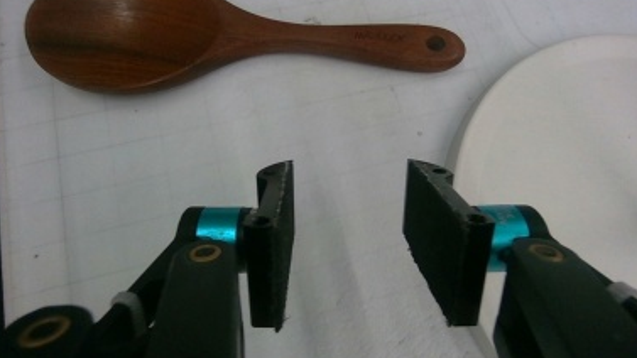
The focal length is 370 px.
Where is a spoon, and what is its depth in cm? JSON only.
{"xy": [210, 32], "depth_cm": 17.6}
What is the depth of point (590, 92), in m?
0.18
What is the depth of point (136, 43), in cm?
17.3
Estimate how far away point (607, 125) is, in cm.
17.2
